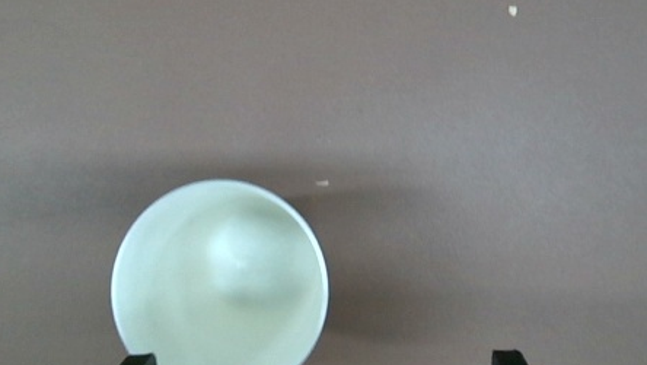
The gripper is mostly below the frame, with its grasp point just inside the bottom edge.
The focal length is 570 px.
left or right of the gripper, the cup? Left.
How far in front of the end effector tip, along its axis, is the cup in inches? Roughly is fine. 4 inches.
